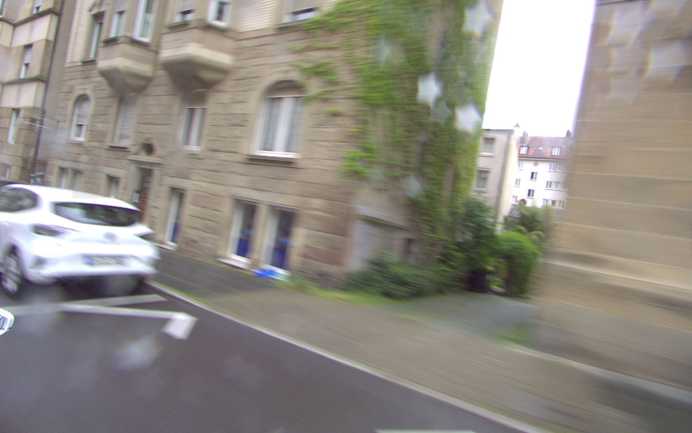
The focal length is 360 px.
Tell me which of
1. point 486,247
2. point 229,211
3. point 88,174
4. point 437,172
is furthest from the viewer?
point 486,247

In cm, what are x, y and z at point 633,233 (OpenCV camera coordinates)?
(403, 10, 502)

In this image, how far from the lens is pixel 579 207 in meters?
5.37

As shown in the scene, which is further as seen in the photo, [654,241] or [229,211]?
[229,211]

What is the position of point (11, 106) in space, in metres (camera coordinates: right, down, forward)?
(-17.64, -6.04, 18.67)

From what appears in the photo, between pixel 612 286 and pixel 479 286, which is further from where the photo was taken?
pixel 479 286

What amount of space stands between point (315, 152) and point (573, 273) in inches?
214

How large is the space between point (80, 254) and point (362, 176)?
17.2 ft

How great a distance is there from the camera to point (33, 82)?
17.4 meters

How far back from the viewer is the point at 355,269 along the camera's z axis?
8329 mm

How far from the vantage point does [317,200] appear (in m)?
7.87

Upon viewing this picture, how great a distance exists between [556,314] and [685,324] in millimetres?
1441

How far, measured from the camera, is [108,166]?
12.8m

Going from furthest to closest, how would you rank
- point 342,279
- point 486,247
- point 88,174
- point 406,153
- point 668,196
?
point 486,247 > point 88,174 > point 406,153 > point 342,279 > point 668,196

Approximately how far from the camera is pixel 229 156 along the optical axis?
375 inches

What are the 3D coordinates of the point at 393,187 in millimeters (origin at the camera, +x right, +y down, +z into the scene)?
(1236, -1012, 9566)

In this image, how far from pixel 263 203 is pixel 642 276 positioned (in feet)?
24.1

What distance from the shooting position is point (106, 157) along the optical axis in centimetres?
1291

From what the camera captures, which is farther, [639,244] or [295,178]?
[295,178]

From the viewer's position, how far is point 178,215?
1124 centimetres

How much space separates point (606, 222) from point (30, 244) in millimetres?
7859

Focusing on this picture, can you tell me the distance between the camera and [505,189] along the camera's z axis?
28.4m

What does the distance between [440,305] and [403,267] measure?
1.72 meters
